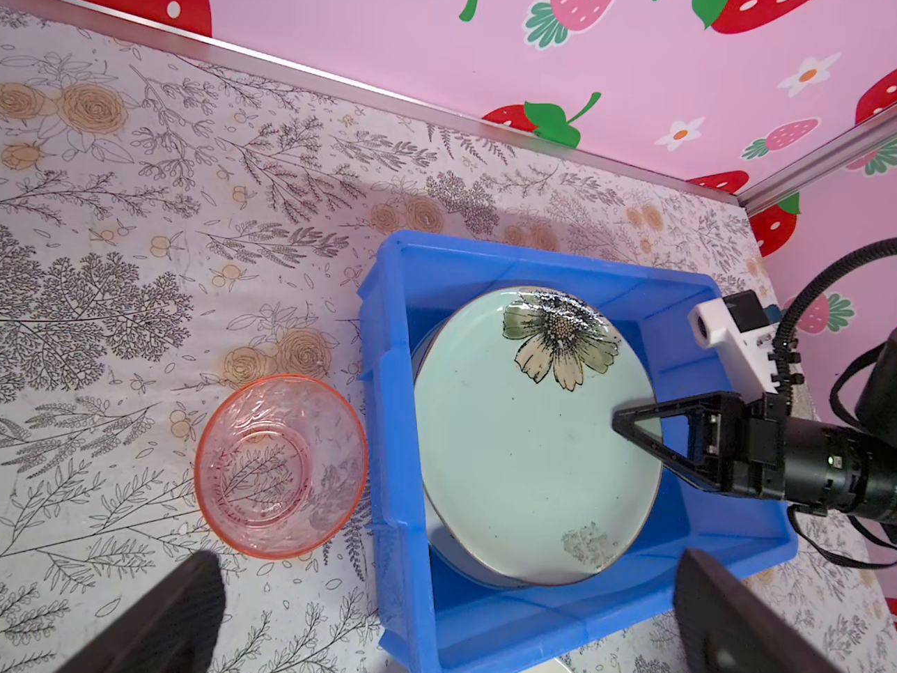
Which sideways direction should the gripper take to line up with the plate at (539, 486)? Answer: right
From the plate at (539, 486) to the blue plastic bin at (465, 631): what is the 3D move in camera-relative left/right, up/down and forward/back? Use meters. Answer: left: 0.057 m, down: 0.059 m and back: 0.067 m
